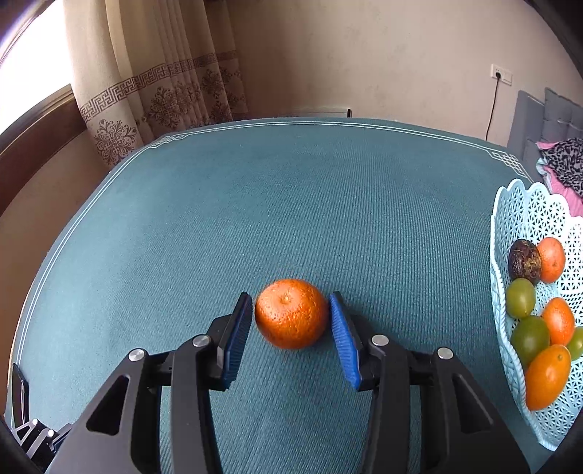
**Question:** 1.9 cm: is the big orange at (290, 308) wider than that?
**Answer:** yes

